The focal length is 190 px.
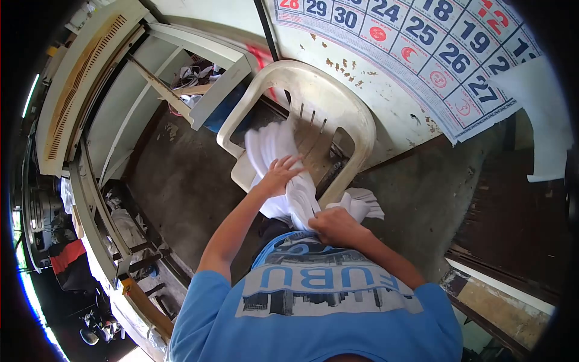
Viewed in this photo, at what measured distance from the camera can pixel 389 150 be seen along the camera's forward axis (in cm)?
67.8

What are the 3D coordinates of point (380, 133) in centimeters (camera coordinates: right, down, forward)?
(32.3, -22.0, 62.4)

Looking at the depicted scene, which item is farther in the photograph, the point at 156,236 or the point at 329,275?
the point at 156,236

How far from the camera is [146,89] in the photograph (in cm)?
60.5

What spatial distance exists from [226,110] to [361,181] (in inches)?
39.86

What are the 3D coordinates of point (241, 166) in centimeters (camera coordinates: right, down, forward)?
(-26.5, -12.4, 89.5)

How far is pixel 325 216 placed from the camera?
1.208 ft

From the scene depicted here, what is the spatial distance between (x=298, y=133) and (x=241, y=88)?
0.420m

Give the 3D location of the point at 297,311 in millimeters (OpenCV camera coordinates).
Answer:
(4, 144, 190)

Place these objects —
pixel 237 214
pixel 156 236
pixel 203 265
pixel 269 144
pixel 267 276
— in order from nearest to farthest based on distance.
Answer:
1. pixel 267 276
2. pixel 203 265
3. pixel 237 214
4. pixel 269 144
5. pixel 156 236

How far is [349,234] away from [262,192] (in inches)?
9.07

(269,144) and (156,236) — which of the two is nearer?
(269,144)

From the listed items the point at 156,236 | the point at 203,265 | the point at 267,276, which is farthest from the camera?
the point at 156,236

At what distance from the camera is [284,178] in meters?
0.511

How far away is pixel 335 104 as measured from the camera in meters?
0.590

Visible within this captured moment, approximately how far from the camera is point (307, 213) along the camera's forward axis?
1.449 ft

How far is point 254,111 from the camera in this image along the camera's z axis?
1368 mm

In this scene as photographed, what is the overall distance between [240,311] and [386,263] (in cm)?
28.0

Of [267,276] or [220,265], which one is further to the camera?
[220,265]

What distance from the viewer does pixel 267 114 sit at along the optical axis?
4.323ft

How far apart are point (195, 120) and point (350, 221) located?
567mm

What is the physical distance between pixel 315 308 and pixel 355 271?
0.282 ft

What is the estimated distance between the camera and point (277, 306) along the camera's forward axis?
0.192 metres
